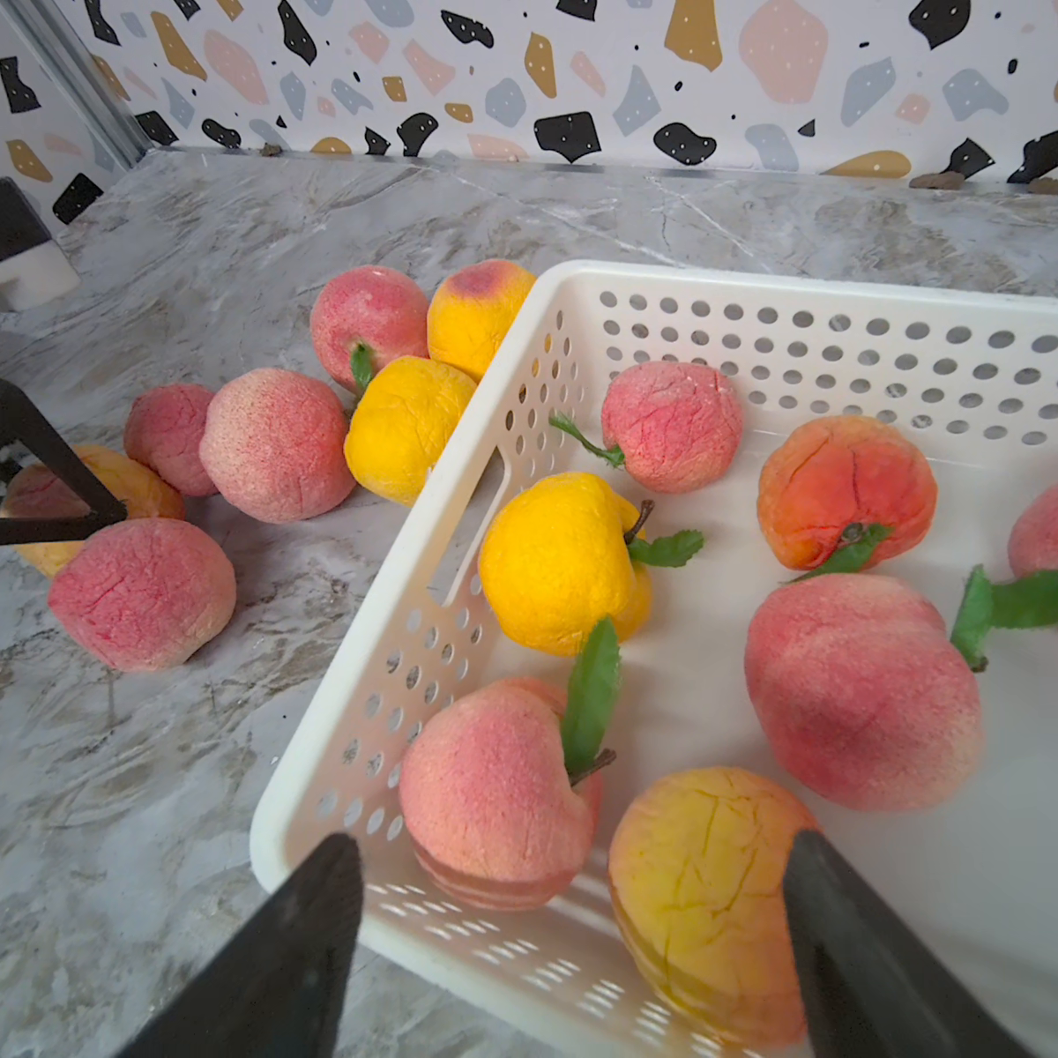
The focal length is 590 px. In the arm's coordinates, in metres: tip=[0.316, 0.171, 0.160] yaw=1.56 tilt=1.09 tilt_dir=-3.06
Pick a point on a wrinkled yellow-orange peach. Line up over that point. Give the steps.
Wrinkled yellow-orange peach: at (700, 850)
Where the gripper would land: (632, 913)
Offset right in the picture ~ 0.021 m
Offset up in the picture ~ 0.013 m
Picture right, in the arm's axes = (cos(yaw), sin(yaw)) = (cos(1.56), sin(1.56)) = (0.011, 1.000)
Picture up, in the arm's axes = (-sin(yaw), cos(yaw)) = (-1.000, 0.011)
Move = offset right * picture right + offset up * picture up = 0.021 * (0.011, 1.000) + 0.013 * (-1.000, 0.011) = (-0.013, 0.021) m
Target = tip + move = (0.316, 0.171) + (-0.013, 0.021) = (0.303, 0.192) m
Distance to move = sqrt((-0.013)**2 + 0.021**2) = 0.025 m
Lined up before the move (within 0.02 m)? 0.025 >= 0.02, so no
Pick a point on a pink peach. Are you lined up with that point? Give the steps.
Pink peach: at (864, 689)
Where the gripper would land: (632, 913)
Offset right in the picture ~ 0.072 m
Offset up in the picture ~ 0.052 m
Picture right, in the arm's axes = (cos(yaw), sin(yaw)) = (cos(1.56), sin(1.56)) = (0.011, 1.000)
Picture up, in the arm's axes = (-sin(yaw), cos(yaw)) = (-1.000, 0.011)
Move = offset right * picture right + offset up * picture up = 0.072 * (0.011, 1.000) + 0.052 * (-1.000, 0.011) = (-0.051, 0.073) m
Target = tip + move = (0.316, 0.171) + (-0.051, 0.073) = (0.265, 0.244) m
Distance to move = sqrt((-0.051)**2 + 0.073**2) = 0.089 m
Lined up (within 0.02 m)? 0.089 >= 0.02, so no
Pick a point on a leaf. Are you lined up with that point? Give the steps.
Leaf: at (594, 681)
Where the gripper would land: (632, 913)
Offset right in the picture ~ -0.010 m
Offset up in the picture ~ 0.064 m
Picture right, in the arm's axes = (cos(yaw), sin(yaw)) = (cos(1.56), sin(1.56)) = (0.011, 1.000)
Picture up, in the arm's axes = (-sin(yaw), cos(yaw)) = (-1.000, 0.011)
Move = offset right * picture right + offset up * picture up = -0.010 * (0.011, 1.000) + 0.064 * (-1.000, 0.011) = (-0.064, -0.009) m
Target = tip + move = (0.316, 0.171) + (-0.064, -0.009) = (0.252, 0.162) m
Distance to move = sqrt((-0.064)**2 + (-0.009)**2) = 0.065 m
Lined up (within 0.02 m)? 0.065 >= 0.02, so no
